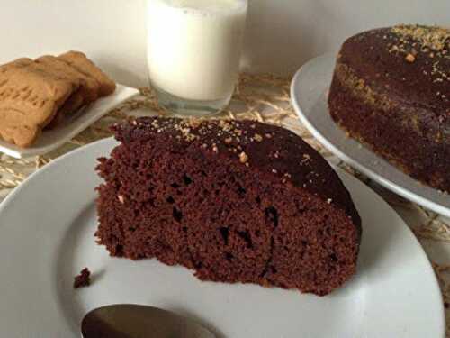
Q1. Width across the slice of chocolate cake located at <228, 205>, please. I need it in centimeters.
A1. 6.9 cm

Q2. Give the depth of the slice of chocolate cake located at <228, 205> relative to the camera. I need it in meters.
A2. 0.343 m

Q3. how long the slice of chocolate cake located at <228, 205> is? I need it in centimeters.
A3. 11.5 cm

